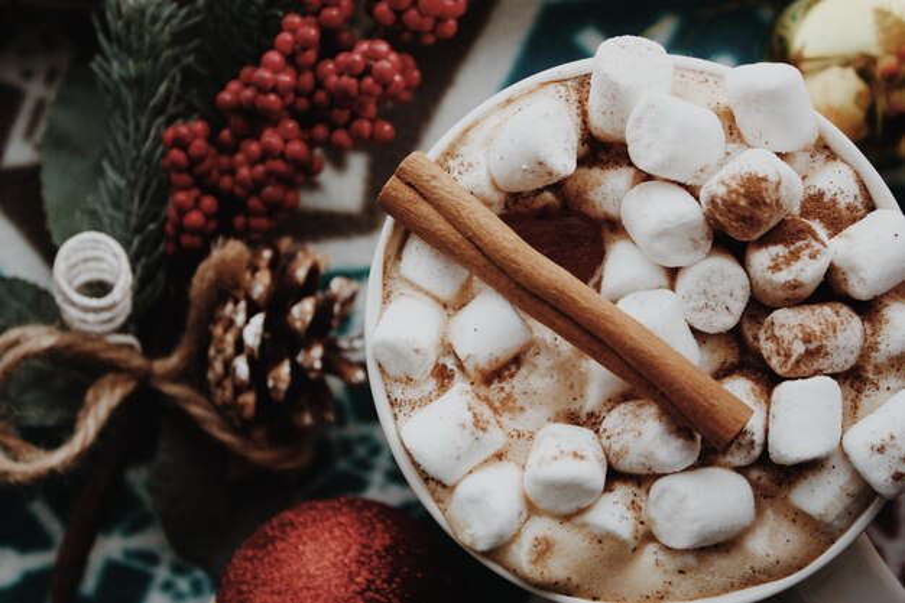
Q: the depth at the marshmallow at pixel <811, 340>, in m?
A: Approximately 0.291 m.
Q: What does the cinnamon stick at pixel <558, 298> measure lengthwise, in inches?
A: Approximately 3.0 in.
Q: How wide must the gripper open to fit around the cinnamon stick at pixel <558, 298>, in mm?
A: Approximately 10 mm.
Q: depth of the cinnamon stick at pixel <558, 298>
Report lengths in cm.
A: Approximately 29.8 cm.
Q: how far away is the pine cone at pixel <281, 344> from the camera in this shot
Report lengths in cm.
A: Approximately 32.8 cm.
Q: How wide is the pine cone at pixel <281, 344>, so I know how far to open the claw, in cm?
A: Approximately 3.9 cm.
